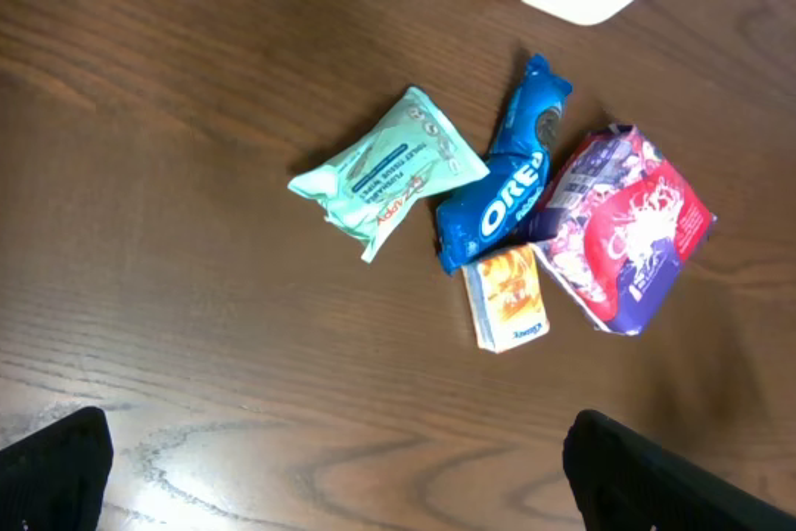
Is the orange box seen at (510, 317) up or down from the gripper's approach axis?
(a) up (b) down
(b) down
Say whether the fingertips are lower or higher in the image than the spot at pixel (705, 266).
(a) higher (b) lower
(b) lower
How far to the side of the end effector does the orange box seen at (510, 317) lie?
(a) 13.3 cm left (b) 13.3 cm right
(b) 13.3 cm right
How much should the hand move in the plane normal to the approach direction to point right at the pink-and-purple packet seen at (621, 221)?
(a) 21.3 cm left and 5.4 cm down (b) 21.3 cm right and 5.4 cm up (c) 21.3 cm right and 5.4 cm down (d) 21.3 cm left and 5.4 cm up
(c) 21.3 cm right and 5.4 cm down
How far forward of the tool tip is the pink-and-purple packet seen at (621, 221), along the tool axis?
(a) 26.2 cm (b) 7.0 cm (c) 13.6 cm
(a) 26.2 cm
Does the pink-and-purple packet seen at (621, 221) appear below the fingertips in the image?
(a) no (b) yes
(a) no
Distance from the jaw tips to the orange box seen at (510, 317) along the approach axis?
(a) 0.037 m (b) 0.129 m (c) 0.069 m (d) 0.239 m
(d) 0.239 m
